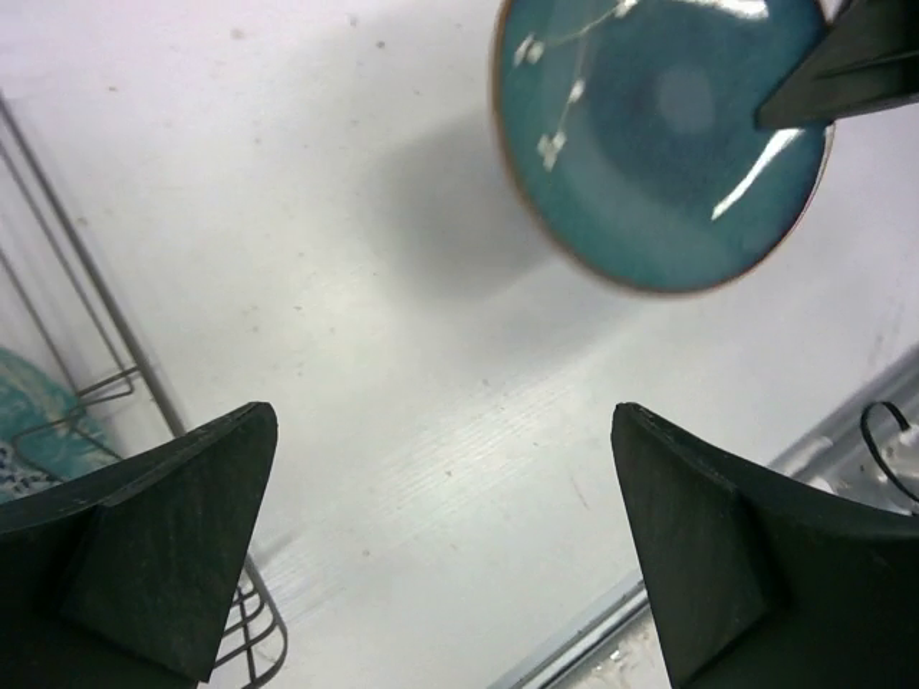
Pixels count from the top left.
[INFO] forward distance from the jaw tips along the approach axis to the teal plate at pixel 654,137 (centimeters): 20.0
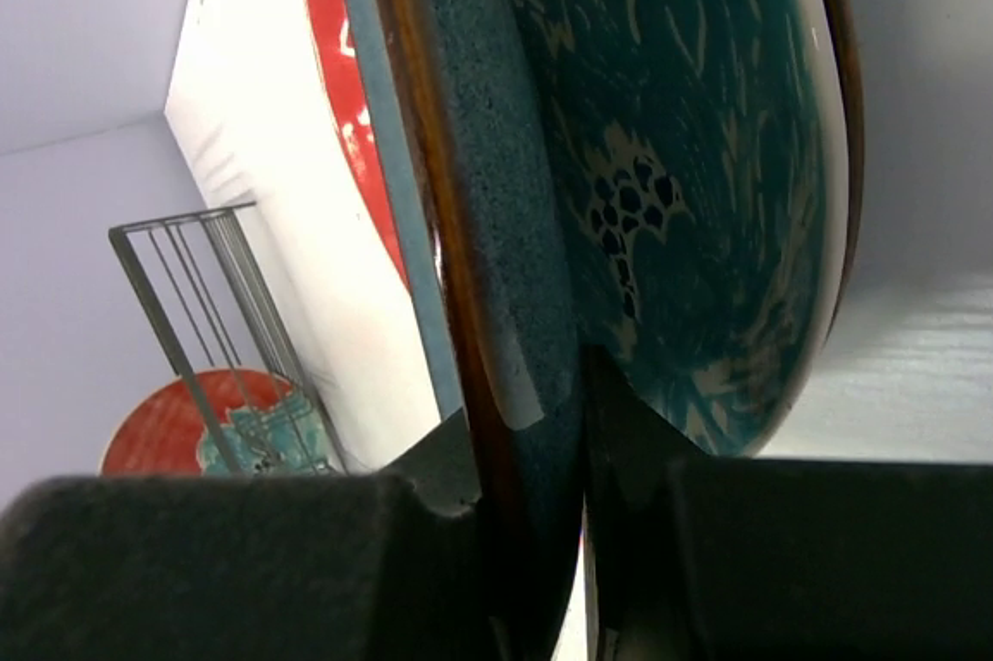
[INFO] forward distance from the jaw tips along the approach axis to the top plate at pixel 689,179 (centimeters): 2.8
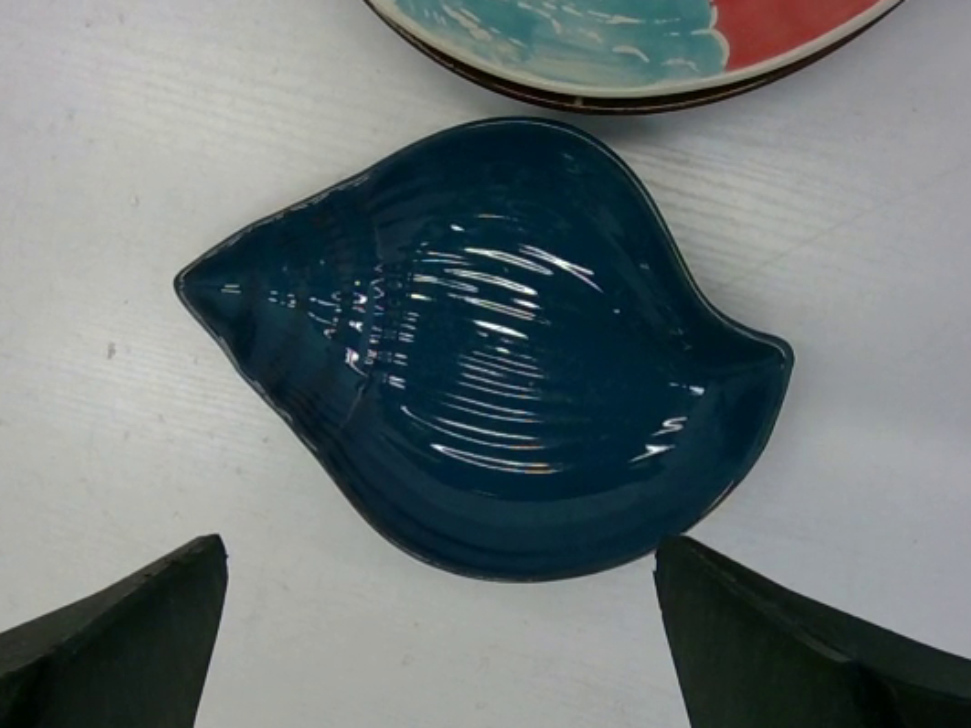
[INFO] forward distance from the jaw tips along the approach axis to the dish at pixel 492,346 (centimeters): 11.2
